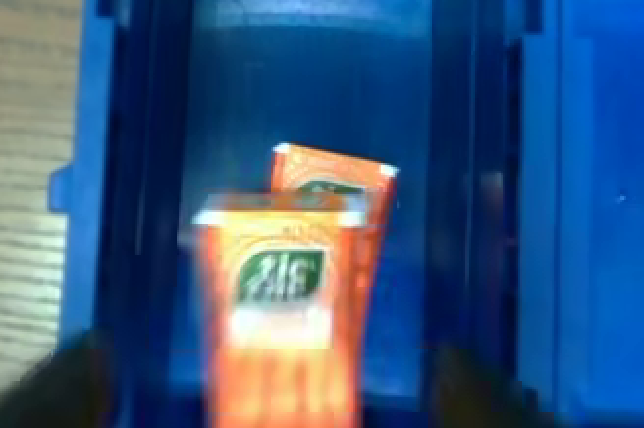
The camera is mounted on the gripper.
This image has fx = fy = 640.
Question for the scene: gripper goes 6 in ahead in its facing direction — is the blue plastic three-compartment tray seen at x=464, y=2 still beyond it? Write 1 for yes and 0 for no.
0
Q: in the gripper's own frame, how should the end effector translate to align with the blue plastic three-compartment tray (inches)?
1.9 to the right; 1.2 up
